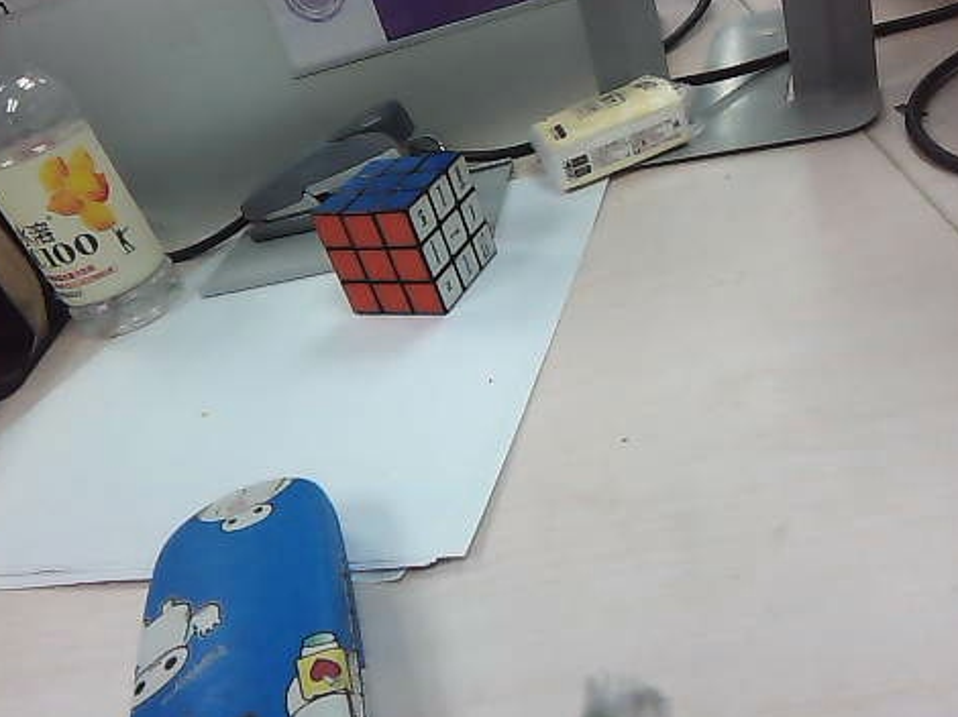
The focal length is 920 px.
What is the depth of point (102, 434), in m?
0.44
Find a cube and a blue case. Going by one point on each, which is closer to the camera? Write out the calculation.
Cube: pixel (406, 237), depth ~ 42.0 cm
Blue case: pixel (247, 628), depth ~ 25.5 cm
Depths: 25.5 < 42.0
Answer: blue case
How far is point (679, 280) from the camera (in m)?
0.40
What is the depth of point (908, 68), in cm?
51.1
